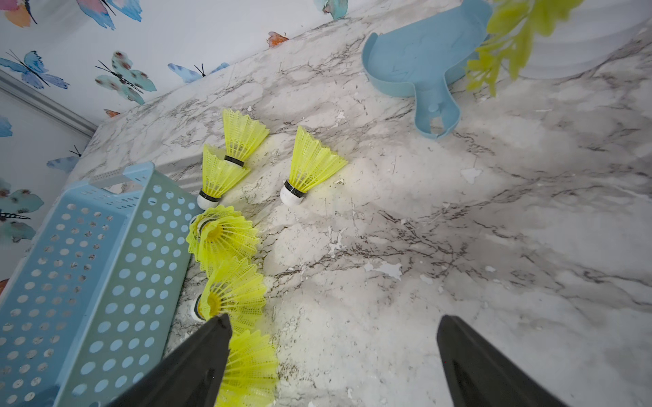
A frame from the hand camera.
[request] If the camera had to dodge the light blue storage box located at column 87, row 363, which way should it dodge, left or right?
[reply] Right.
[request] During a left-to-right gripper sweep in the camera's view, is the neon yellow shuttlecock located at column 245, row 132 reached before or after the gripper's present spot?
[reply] Before.
